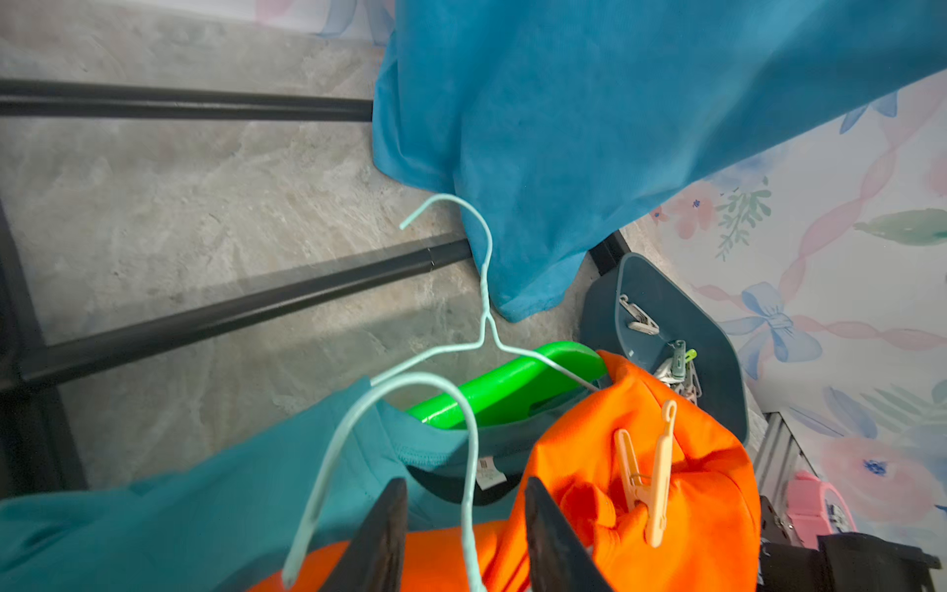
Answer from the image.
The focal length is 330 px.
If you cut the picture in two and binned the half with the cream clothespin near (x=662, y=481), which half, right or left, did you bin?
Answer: right
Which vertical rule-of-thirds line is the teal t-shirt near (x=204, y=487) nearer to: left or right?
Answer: left
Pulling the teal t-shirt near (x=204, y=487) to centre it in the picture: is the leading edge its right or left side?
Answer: right
